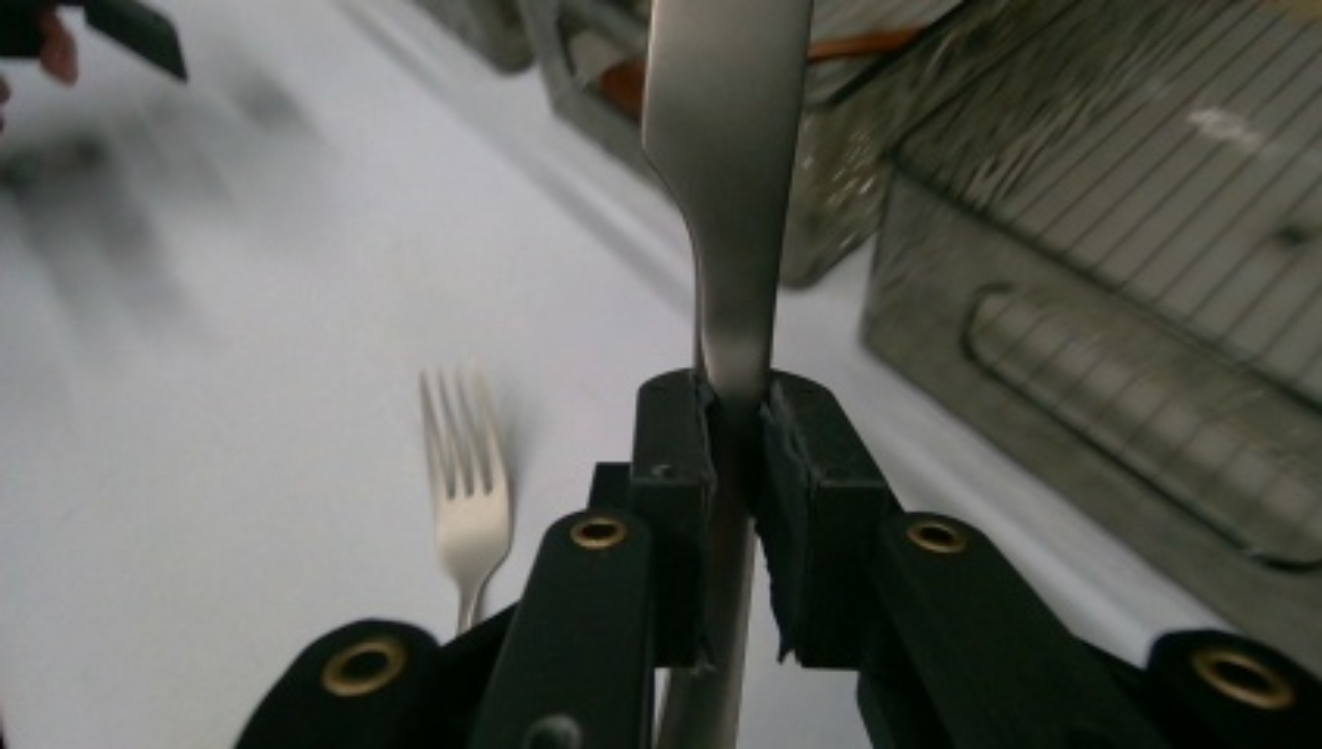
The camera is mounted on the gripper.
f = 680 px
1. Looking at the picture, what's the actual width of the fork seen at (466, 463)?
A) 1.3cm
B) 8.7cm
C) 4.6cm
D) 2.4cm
D
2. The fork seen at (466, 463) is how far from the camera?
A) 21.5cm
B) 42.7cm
A
